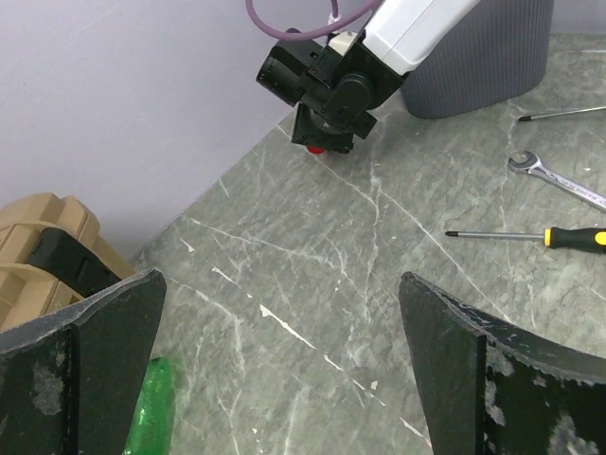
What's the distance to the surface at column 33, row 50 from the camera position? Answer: ~501 mm.
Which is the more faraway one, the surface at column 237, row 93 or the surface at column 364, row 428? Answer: The surface at column 237, row 93.
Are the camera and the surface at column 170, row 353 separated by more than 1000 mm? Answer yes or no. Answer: No.
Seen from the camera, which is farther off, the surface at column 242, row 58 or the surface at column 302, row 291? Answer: The surface at column 242, row 58.
